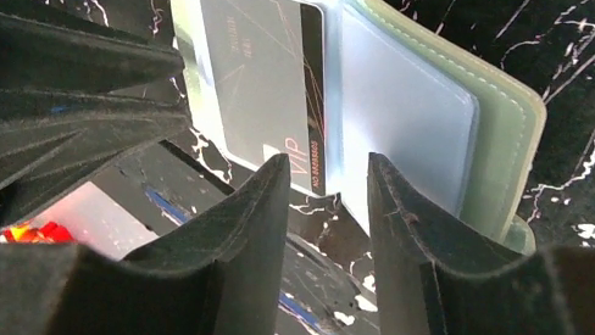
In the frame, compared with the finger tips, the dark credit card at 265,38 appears higher.
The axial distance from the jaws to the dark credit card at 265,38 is 4.5 cm.
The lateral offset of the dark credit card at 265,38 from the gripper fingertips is 2.2 cm to the left.
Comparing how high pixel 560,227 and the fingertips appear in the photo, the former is lower.
